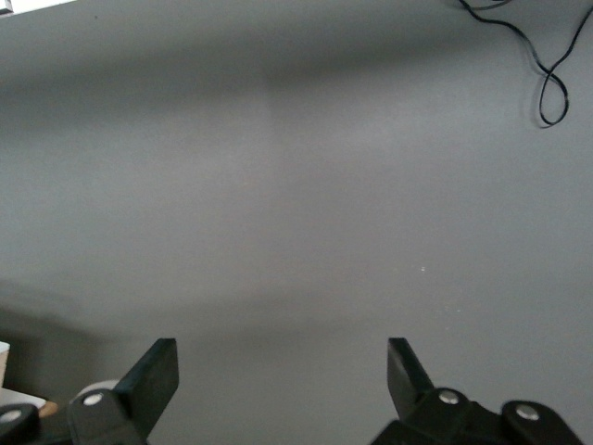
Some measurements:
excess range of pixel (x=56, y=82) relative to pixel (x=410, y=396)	47 centimeters
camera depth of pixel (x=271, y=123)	55 centimeters
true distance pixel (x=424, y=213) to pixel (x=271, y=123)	27 centimeters
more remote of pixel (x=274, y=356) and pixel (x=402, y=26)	pixel (x=274, y=356)
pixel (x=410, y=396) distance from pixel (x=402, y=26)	54 centimeters
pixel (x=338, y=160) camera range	55 centimeters
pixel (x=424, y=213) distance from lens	55 centimeters
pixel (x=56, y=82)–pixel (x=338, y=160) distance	48 centimeters
